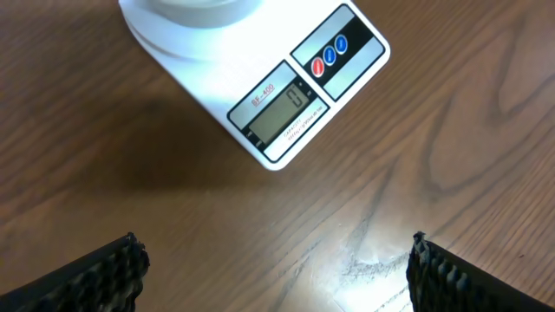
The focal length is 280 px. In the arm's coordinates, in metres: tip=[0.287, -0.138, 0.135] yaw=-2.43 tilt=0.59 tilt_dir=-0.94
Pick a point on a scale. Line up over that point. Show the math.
Scale: pixel (272, 68)
Spot straight below the gripper: (269, 219)
Error right in the picture ≈ 0.000 m
Error up in the picture ≈ 0.121 m
Picture right, in the arm's axes = (cos(yaw), sin(yaw)) = (cos(-2.43), sin(-2.43)) = (-0.757, -0.653)
Picture up, in the arm's axes = (-sin(yaw), cos(yaw)) = (0.653, -0.757)
Move = error right × picture right + error up × picture up = 0.000 × (-0.757, -0.653) + 0.121 × (0.653, -0.757) = (0.079, -0.092) m
New position = tip + move = (0.287, -0.138) + (0.079, -0.092) = (0.366, -0.230) m
Length of the move = √(0.079² + (-0.092)²) = 0.121 m
Lined up before moving (within 0.02 m)? 0.121 ≥ 0.02, so no
